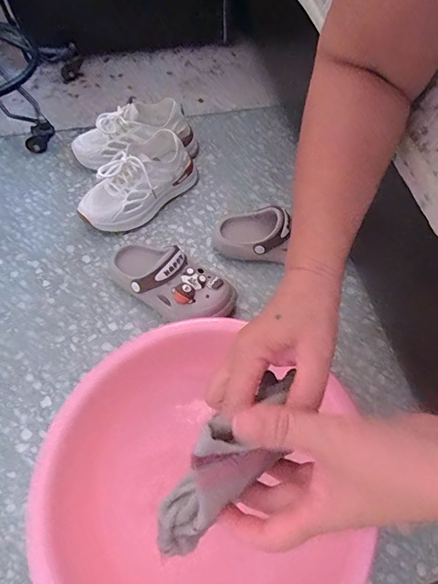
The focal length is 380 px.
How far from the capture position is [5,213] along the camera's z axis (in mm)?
712

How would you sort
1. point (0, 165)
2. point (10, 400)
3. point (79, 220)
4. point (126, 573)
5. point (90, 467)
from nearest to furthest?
point (126, 573) → point (90, 467) → point (10, 400) → point (79, 220) → point (0, 165)

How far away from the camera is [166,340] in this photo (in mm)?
475

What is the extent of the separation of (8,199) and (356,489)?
76.6cm

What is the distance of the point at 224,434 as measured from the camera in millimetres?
213

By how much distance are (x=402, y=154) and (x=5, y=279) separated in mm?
605

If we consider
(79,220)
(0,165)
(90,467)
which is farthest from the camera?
(0,165)

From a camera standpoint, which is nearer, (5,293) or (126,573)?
(126,573)

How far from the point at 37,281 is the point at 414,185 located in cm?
56.8

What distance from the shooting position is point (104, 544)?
39.1cm

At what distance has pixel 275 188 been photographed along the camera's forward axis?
73.1 centimetres

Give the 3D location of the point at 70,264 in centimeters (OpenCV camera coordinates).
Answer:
(-24.4, -4.7, 65.1)

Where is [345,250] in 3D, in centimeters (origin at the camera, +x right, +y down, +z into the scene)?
(9.1, -3.0, 26.2)

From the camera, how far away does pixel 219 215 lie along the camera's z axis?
27.71 inches

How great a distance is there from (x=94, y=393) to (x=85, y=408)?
0.67 inches

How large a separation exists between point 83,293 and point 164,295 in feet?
0.480

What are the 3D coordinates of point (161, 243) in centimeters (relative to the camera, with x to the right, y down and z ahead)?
(-9.9, -8.5, 67.0)

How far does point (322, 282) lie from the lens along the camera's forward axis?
253mm

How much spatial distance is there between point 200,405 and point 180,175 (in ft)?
1.386

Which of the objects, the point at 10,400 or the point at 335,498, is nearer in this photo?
the point at 335,498

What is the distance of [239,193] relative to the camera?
28.77 inches

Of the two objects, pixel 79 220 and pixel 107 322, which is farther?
pixel 79 220

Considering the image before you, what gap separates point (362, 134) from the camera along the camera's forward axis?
0.262m
